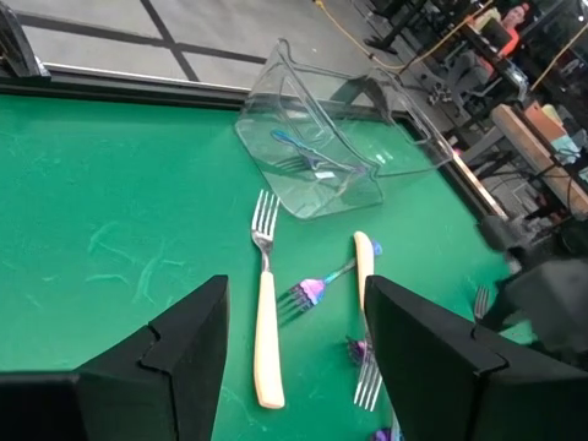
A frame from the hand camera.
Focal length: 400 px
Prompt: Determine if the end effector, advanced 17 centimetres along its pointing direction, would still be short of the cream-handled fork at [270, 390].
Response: nope

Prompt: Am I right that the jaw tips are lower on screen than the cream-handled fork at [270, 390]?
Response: nope

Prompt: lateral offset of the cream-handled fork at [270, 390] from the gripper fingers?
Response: 0.5 centimetres to the left

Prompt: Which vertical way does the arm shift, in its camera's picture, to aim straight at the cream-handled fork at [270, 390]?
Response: down

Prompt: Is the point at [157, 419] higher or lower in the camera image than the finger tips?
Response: lower

